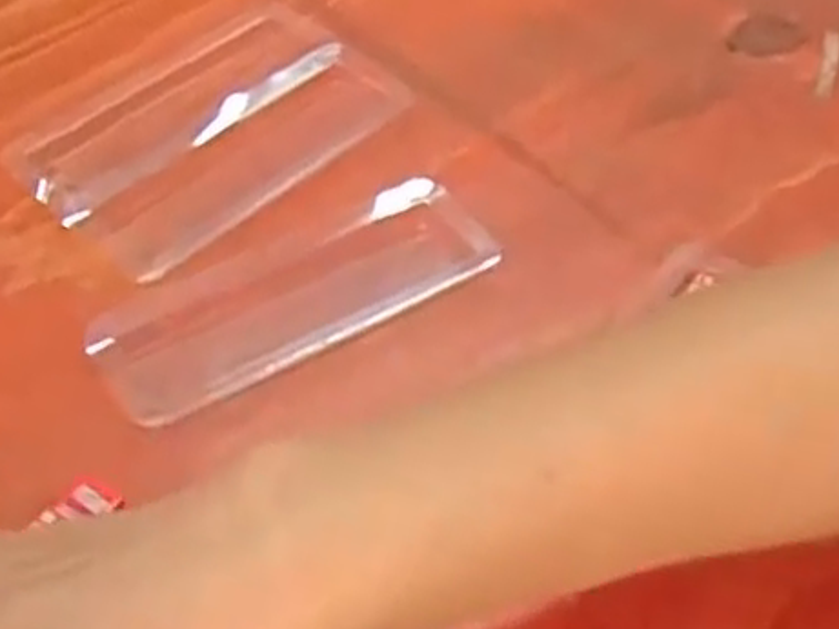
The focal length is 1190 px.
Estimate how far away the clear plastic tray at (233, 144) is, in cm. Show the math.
Opposite edges: (65, 228), (340, 40)
Real size ~ 12.5 cm
Apparent size = sqrt((340 - 65)**2 + (228 - 40)**2) = 333 px
Depth = focal length * real size / apparent size = 1190 * 12.5 / 333 = 44.7 cm
